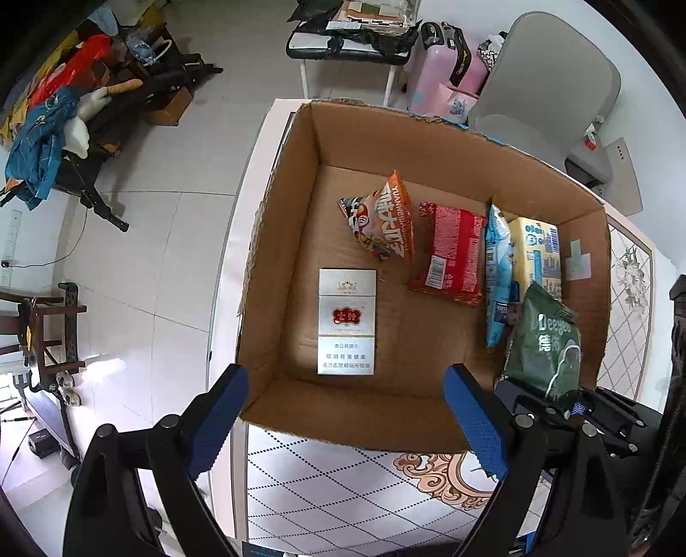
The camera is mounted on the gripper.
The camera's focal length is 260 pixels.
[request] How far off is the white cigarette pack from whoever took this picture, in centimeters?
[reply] 24.7 cm.
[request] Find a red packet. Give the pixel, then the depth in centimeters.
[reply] column 452, row 254, 24.1 cm
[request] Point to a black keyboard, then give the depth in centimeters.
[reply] I don't see the black keyboard anywhere in the frame.
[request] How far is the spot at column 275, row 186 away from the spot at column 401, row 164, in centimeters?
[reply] 13.7 cm or so.
